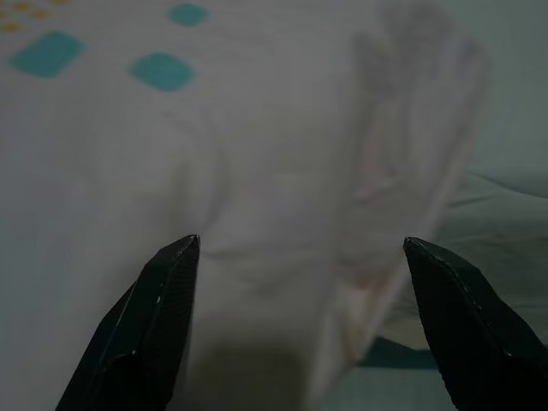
the cloth seen at (257, 171) observed depth (cm) = 13.3
range to pixel (197, 215) (cm) = 12.0
pixel (402, 131) z distance from camera (cm) = 19.5
farther item, pixel (364, 30) vs pixel (473, 243) = pixel (473, 243)
